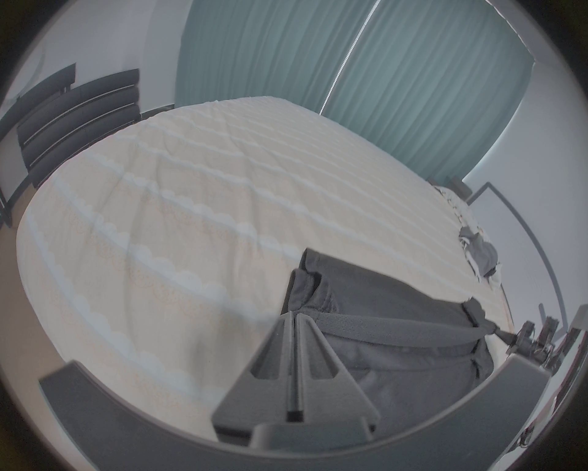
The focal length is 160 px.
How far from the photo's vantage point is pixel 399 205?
40.3cm

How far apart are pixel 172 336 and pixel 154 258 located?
73mm

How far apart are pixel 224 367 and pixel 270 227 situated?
0.498 feet

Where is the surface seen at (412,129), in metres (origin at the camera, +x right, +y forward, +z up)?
(1.095, 1.064, 0.973)

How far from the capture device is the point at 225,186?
208 mm

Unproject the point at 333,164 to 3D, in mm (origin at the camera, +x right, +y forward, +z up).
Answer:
(108, 391, 188)

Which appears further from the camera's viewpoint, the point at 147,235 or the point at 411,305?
the point at 411,305

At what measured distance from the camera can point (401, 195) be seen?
1.555ft

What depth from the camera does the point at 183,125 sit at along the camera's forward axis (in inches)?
10.66

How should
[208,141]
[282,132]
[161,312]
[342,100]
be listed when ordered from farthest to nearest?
[342,100] > [282,132] > [208,141] > [161,312]

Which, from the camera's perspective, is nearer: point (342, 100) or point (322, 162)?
point (322, 162)

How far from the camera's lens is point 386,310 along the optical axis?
0.544ft

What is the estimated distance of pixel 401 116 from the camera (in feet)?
3.353

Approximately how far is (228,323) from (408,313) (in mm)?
219

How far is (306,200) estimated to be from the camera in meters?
0.252

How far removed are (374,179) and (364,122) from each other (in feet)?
3.805

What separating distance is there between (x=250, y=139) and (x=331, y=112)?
4.240 feet

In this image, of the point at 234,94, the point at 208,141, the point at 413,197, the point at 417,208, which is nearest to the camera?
the point at 208,141

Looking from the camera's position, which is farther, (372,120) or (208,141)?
(372,120)

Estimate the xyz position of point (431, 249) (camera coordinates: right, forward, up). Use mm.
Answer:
(359, 331, -35)

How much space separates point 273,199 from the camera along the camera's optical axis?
22.5 cm

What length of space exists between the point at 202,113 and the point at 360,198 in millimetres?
478

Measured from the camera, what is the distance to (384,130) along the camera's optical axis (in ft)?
3.805
